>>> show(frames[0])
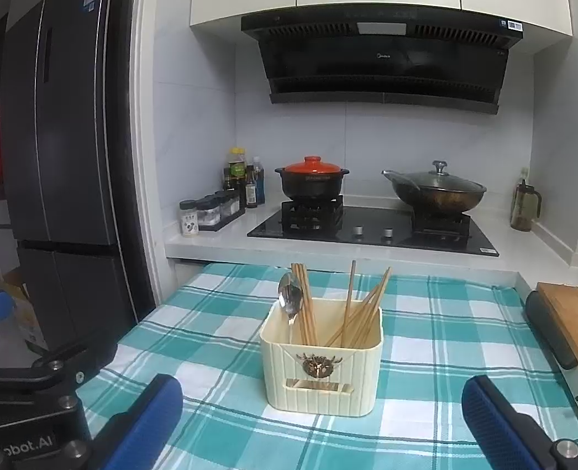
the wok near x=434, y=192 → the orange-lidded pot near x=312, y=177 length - 383mm
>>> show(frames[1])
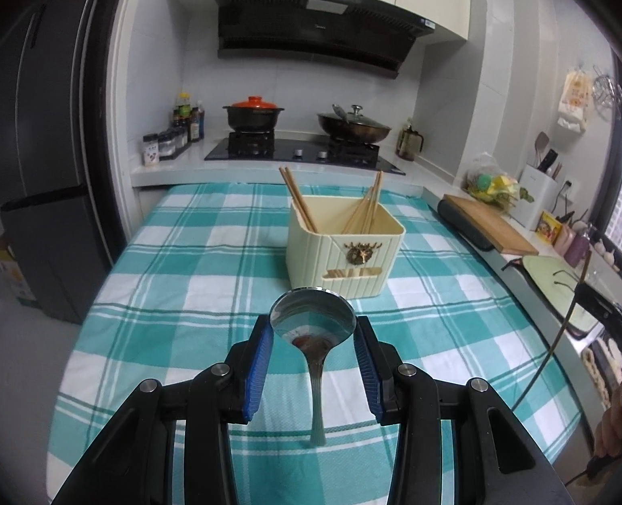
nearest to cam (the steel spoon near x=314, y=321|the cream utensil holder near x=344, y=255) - the steel spoon
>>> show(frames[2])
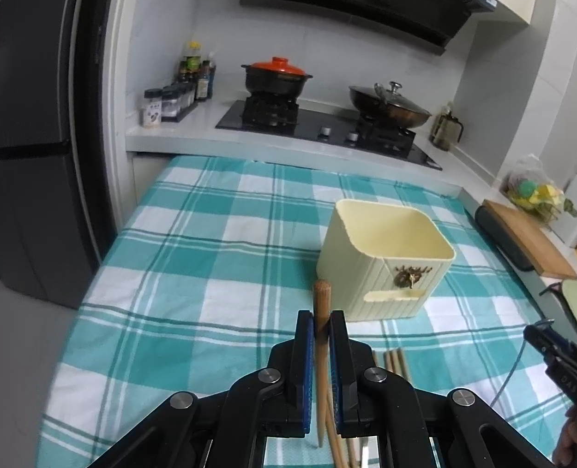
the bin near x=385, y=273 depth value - 326mm
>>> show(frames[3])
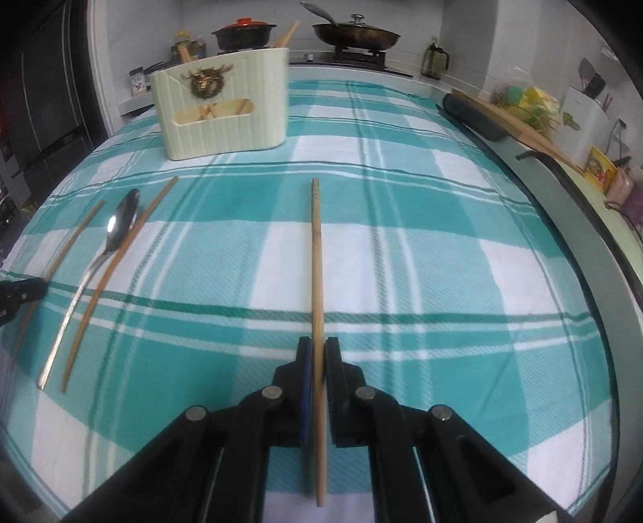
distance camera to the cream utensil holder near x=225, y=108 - 208mm
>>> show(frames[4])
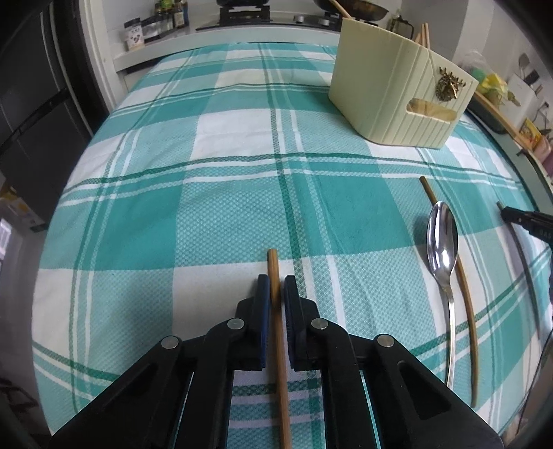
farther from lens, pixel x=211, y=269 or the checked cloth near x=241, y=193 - the checked cloth near x=241, y=193
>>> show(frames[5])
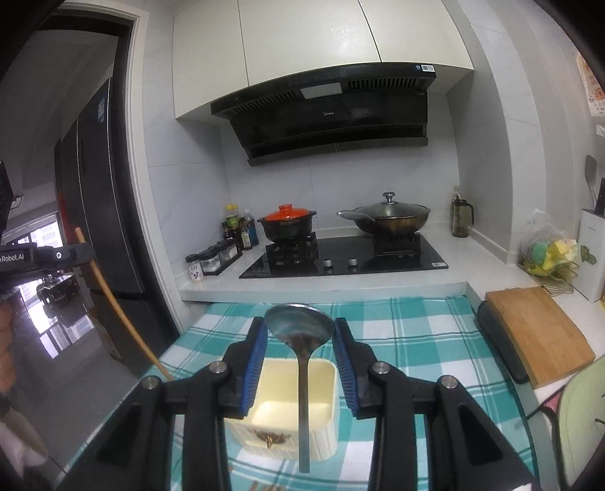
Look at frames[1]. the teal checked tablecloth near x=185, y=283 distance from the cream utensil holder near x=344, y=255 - 261mm
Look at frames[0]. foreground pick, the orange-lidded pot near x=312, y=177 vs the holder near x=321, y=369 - the holder
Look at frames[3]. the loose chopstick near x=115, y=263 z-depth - 152mm
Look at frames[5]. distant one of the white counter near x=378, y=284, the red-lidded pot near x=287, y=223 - the red-lidded pot
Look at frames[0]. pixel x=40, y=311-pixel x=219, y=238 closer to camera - pixel x=219, y=238
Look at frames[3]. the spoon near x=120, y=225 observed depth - 163mm
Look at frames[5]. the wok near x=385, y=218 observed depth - 730mm
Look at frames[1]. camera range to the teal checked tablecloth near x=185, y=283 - 374mm
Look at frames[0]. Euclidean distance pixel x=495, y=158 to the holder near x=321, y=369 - 1198mm
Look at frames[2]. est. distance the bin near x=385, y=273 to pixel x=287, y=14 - 1150mm
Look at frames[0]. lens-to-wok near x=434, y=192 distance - 913mm
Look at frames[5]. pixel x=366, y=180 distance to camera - 1067mm
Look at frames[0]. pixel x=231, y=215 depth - 1242mm
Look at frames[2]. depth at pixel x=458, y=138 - 1096mm
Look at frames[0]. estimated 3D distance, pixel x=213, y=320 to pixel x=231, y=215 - 604mm
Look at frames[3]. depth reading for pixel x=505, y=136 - 263mm
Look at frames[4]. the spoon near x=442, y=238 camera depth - 126mm
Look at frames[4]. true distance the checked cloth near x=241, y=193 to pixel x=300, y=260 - 66mm
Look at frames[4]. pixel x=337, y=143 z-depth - 195mm
